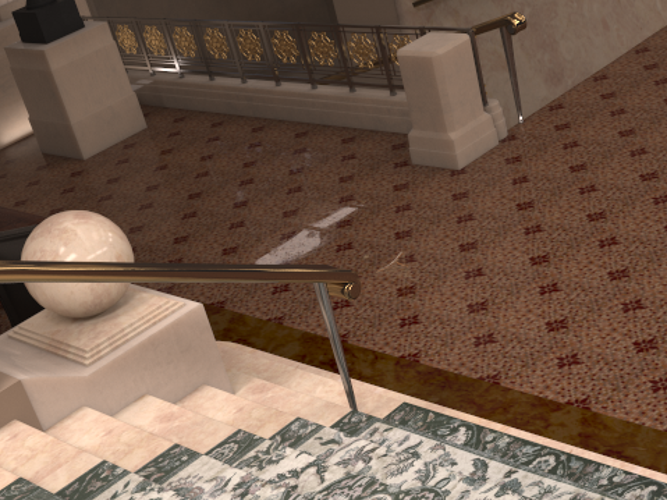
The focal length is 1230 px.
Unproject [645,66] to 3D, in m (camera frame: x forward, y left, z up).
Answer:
(9.46, -2.36, 1.38)

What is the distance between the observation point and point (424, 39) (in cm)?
858

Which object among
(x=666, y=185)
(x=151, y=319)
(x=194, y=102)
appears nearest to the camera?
(x=151, y=319)

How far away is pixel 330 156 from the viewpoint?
9.40 m

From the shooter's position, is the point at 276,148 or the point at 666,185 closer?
the point at 666,185

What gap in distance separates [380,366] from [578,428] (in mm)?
1288

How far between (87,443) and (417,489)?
140 cm

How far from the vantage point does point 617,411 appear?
5494mm

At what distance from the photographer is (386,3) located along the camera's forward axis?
14987 mm

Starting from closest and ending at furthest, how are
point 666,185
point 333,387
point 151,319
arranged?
point 151,319, point 333,387, point 666,185

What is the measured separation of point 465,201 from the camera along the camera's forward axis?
8.03 m

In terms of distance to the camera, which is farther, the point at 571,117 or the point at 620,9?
the point at 620,9

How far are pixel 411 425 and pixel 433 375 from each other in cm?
68

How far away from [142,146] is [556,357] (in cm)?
560

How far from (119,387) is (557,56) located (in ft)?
30.3

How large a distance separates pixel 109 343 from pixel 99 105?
5.72 metres

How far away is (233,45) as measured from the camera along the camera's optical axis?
10616mm

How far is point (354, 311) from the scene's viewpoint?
7033 millimetres

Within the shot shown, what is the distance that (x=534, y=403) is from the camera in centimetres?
573

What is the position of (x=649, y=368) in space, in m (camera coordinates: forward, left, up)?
(5.75, -1.50, -0.56)

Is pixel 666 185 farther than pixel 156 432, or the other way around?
pixel 666 185

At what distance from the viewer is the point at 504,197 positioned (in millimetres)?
7940

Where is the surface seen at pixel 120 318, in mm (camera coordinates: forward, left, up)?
(5636, 968, -315)
